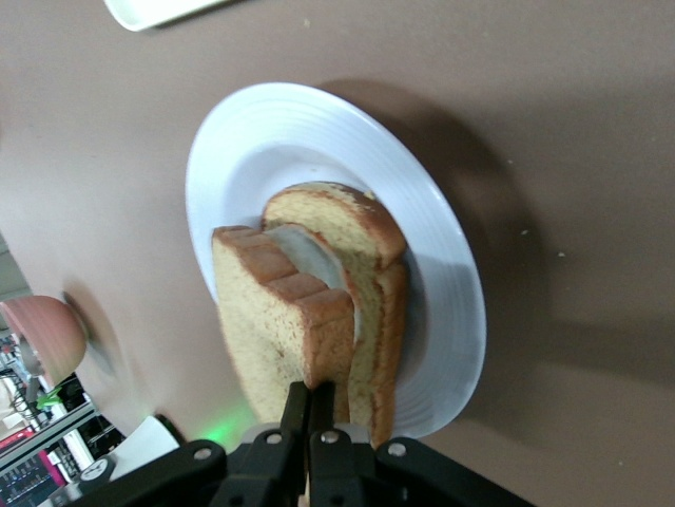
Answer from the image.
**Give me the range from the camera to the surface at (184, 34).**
27.1 centimeters

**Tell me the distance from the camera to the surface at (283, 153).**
22.3 centimeters

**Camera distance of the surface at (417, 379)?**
21.4 centimeters

